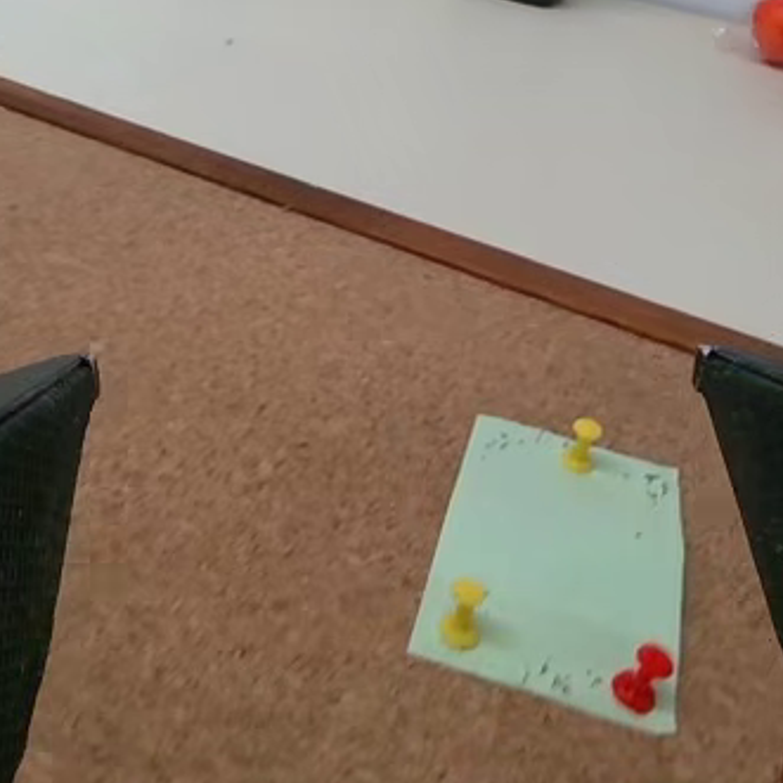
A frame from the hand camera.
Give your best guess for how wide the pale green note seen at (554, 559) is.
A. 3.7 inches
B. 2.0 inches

B

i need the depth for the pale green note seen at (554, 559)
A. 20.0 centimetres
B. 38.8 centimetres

A

